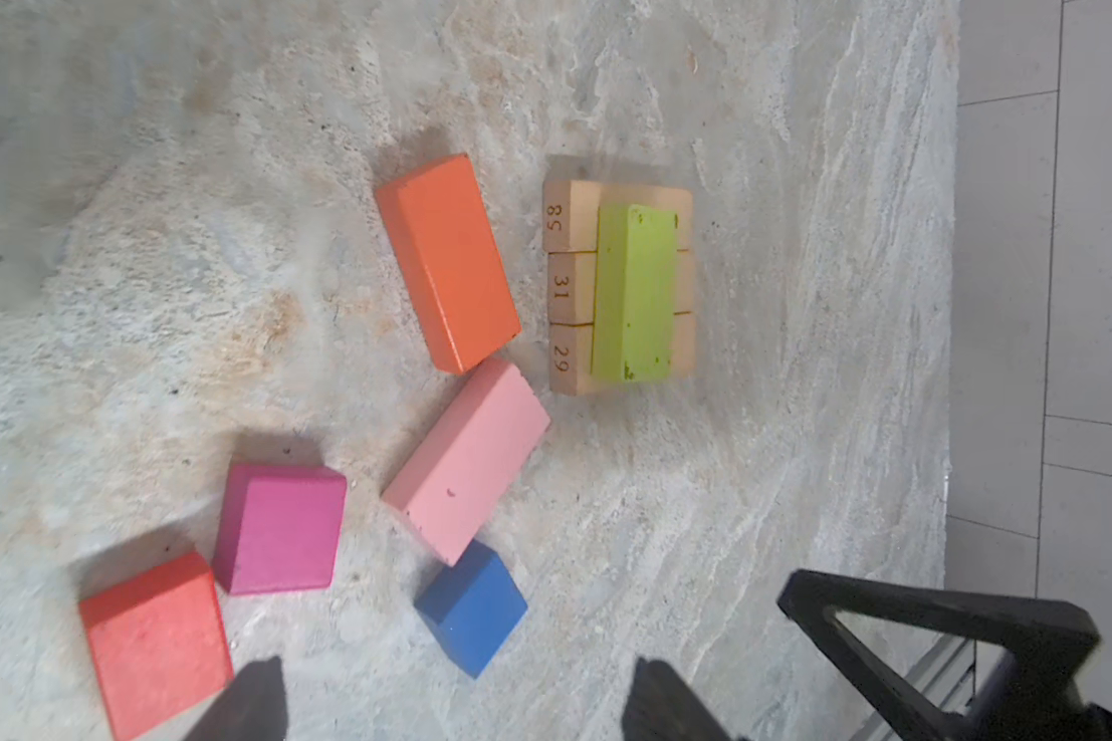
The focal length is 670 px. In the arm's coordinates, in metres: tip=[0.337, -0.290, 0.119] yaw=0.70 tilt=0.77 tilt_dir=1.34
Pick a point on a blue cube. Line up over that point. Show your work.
Blue cube: at (473, 605)
Going straight down, the gripper lands at: (194, 499)
Offset right in the image ≈ 0.086 m
Offset up in the image ≈ -0.047 m
Image right, in the arm's axes = (cos(yaw), sin(yaw)) = (cos(0.70), sin(0.70)) = (0.765, 0.644)
Image up, in the arm's axes = (-sin(yaw), cos(yaw)) = (-0.644, 0.765)
Move = offset right × image right + offset up × image up = 0.086 × (0.765, 0.644) + (-0.047) × (-0.644, 0.765) = (0.096, 0.019) m
Goal = tip + move = (0.337, -0.290) + (0.096, 0.019) = (0.433, -0.271) m
Length of the move = √(0.096² + 0.019²) = 0.098 m
Lined up before the move (within 0.02 m)? 0.098 ≥ 0.02, so no
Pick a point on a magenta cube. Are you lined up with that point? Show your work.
Magenta cube: at (279, 534)
Going straight down, the gripper lands at: (194, 499)
Offset right in the image ≈ 0.018 m
Offset up in the image ≈ -0.008 m
Image right, in the arm's axes = (cos(yaw), sin(yaw)) = (cos(0.70), sin(0.70)) = (0.765, 0.644)
Image up, in the arm's axes = (-sin(yaw), cos(yaw)) = (-0.644, 0.765)
Move = offset right × image right + offset up × image up = 0.018 × (0.765, 0.644) + (-0.008) × (-0.644, 0.765) = (0.019, 0.005) m
Goal = tip + move = (0.337, -0.290) + (0.019, 0.005) = (0.356, -0.285) m
Length of the move = √(0.019² + 0.005²) = 0.01965 m
Lined up (within 0.02 m)? 0.01965 < 0.02, so yes
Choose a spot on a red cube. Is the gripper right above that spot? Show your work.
Red cube: at (159, 643)
Going straight down, the gripper lands at: (194, 499)
Offset right in the image ≈ -0.013 m
Offset up in the image ≈ -0.027 m
Image right, in the arm's axes = (cos(yaw), sin(yaw)) = (cos(0.70), sin(0.70)) = (0.765, 0.644)
Image up, in the arm's axes = (-sin(yaw), cos(yaw)) = (-0.644, 0.765)
Move = offset right × image right + offset up × image up = -0.013 × (0.765, 0.644) + (-0.027) × (-0.644, 0.765) = (0.007, -0.029) m
Goal = tip + move = (0.337, -0.290) + (0.007, -0.029) = (0.344, -0.319) m
Length of the move = √(0.007² + (-0.029)²) = 0.030 m
Lined up (within 0.02 m)? 0.030 ≥ 0.02, so no
